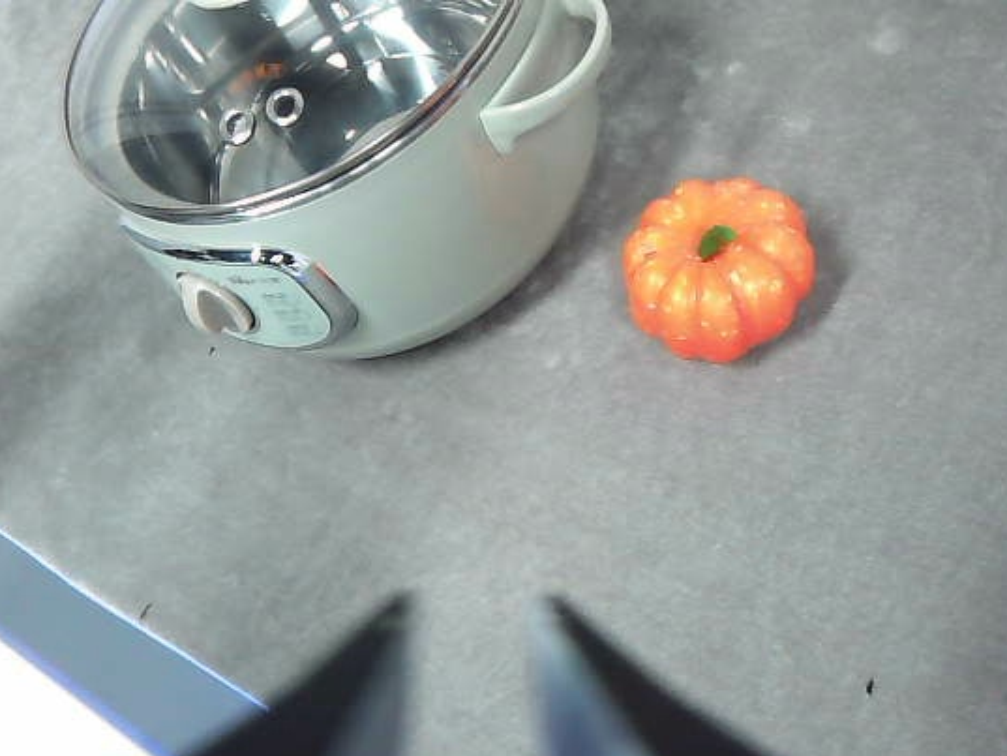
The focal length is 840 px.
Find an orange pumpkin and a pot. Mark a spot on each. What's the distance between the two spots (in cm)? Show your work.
Orange pumpkin: at (717, 254), depth ≈ 36.2 cm
Pot: at (342, 173), depth ≈ 33.2 cm
Gap across the image ≈ 15.7 cm
Depth gap = 36.2 - 33.2 = 3.0 cm
Distance = √(gap across the image² + depth gap²) = √(15.7² + 3.0²) = 16.0 cm
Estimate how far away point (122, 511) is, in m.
0.476
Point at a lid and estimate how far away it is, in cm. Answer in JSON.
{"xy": [209, 107], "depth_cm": 48.1}
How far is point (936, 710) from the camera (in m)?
0.310
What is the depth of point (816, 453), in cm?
36.3
